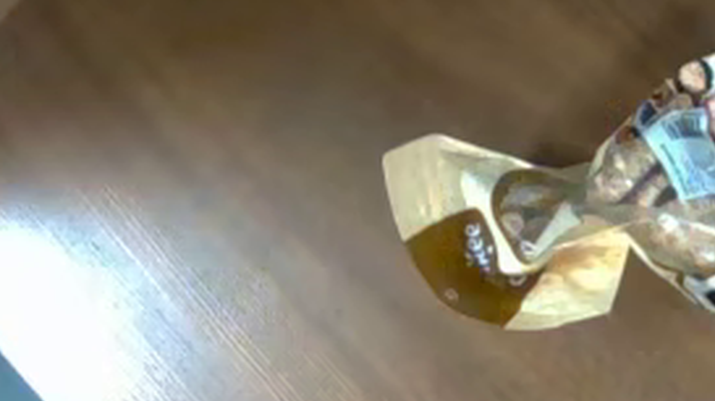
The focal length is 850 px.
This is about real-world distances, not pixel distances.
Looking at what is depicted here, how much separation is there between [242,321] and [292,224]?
63 mm

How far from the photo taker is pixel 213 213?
0.54 m

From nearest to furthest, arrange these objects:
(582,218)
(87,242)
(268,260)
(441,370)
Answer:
(582,218) → (441,370) → (268,260) → (87,242)

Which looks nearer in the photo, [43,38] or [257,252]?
[257,252]

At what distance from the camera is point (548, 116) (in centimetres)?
48.4

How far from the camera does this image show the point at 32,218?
57.9cm

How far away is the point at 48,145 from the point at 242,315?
174mm

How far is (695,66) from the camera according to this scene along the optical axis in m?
0.42

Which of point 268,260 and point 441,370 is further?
point 268,260

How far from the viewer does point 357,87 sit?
1.720ft

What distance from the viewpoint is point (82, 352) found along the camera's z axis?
1.815 feet

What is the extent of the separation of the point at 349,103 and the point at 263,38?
73mm

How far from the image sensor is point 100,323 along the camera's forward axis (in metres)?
0.55

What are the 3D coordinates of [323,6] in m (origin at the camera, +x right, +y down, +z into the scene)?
(-0.019, -0.121, 0.540)

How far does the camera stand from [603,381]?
453mm

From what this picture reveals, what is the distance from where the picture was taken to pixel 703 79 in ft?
1.38

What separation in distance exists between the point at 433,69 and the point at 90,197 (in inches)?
9.00

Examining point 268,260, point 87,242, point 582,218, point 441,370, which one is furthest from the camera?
point 87,242

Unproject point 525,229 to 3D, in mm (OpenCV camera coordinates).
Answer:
(86, 15, 432)

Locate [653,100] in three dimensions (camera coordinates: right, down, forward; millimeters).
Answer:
(156, -52, 428)

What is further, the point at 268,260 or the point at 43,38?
the point at 43,38

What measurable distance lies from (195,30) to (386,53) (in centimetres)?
12.8

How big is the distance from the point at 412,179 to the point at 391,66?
0.366ft
